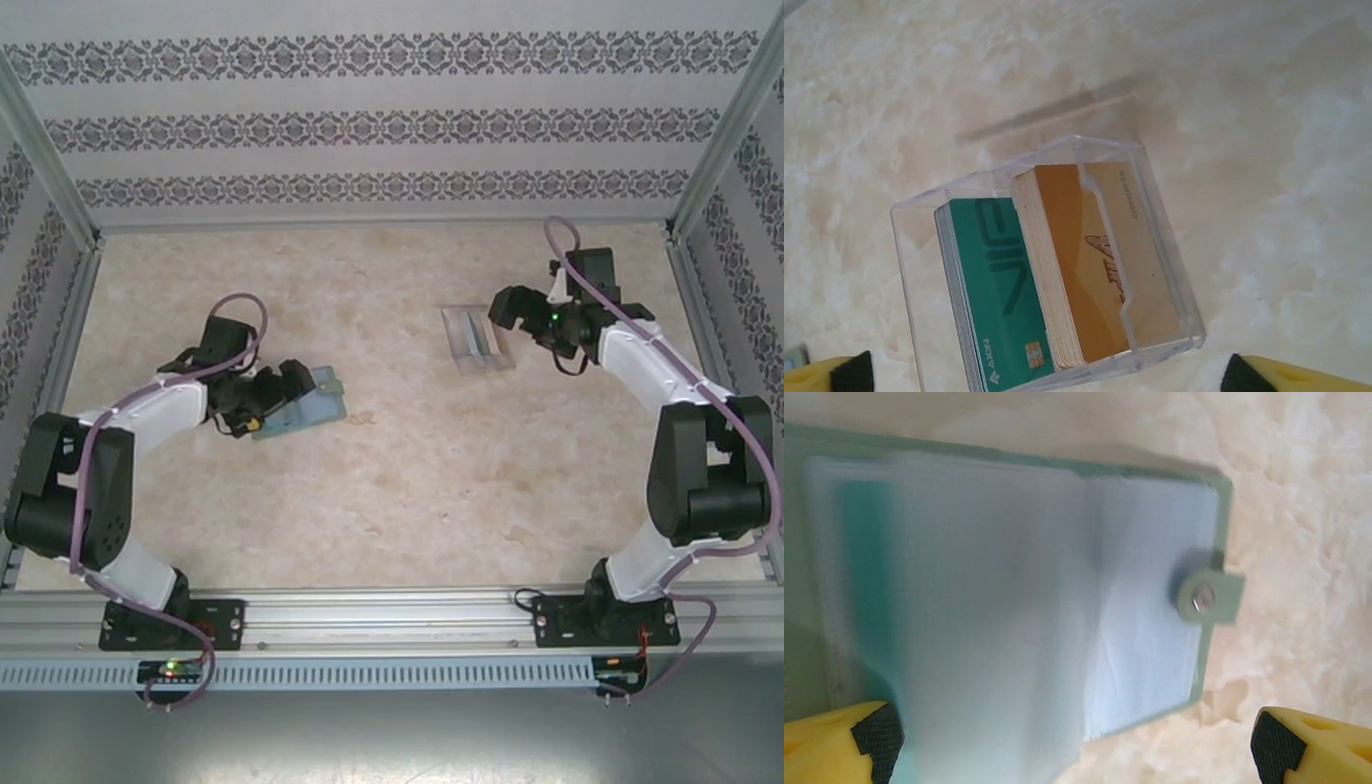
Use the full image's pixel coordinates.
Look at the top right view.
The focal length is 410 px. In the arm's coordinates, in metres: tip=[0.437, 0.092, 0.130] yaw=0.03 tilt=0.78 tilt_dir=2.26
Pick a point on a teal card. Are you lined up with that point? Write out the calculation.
Teal card: pixel (993, 294)
Where the gripper would land if lowered straight down: (1168, 326)
Gap right in the image ≈ -0.063 m
Gap up in the image ≈ 0.016 m
Image right, in the arm's axes = (cos(yaw), sin(yaw)) = (cos(0.03), sin(0.03)) = (1.000, 0.030)
Image up, in the arm's axes = (-sin(yaw), cos(yaw)) = (-0.030, 1.000)
Move = gap right · image right + gap up · image up = -0.063 · (1.000, 0.030) + 0.016 · (-0.030, 1.000) = (-0.063, 0.014) m
New position = tip + move = (0.437, 0.092) + (-0.063, 0.014) = (0.374, 0.106) m
Distance to move = √((-0.063)² + 0.014²) = 0.065 m
Lined up (within 0.02 m)? 0.065 ≥ 0.02, so no
